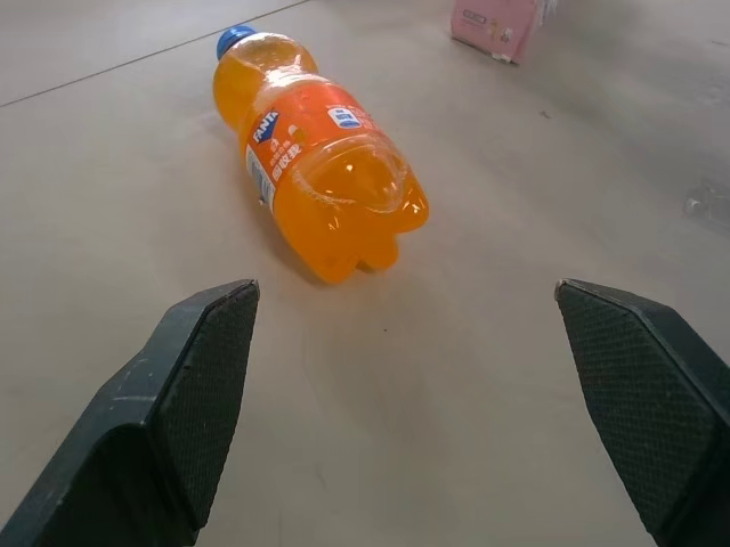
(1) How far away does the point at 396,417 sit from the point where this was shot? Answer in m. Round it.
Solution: About 0.16m.
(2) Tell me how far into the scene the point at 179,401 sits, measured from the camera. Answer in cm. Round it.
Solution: 6cm or so.
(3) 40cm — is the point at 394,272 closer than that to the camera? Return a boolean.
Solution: true
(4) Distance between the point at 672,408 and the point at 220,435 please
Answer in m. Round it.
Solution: 0.07m or so.
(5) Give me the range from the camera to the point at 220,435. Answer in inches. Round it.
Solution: Looks like 3in.
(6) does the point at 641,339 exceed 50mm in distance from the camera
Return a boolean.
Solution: true
